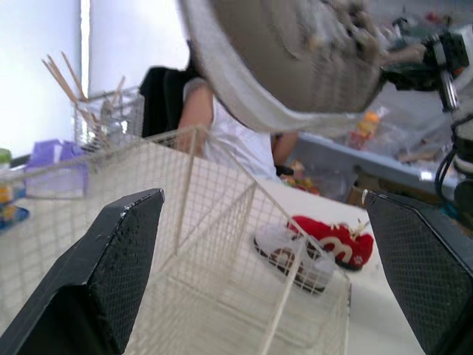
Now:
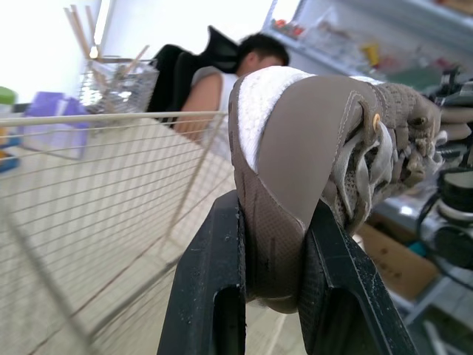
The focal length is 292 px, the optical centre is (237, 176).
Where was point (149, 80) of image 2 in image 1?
[137, 107]
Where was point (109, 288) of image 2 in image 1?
hidden
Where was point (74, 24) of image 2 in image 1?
[54, 73]
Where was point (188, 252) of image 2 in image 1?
on the gripper
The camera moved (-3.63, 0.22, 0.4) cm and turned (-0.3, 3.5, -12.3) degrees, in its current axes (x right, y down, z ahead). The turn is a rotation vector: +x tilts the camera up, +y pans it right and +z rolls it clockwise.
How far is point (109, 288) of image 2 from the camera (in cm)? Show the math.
Match in image 1: hidden, so can't triangulate
Estimated depth ≈ 31.7 cm
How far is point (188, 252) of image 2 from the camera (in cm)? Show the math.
Match in image 1: it moves with the camera, so can't triangulate
Estimated depth ≈ 6.4 cm
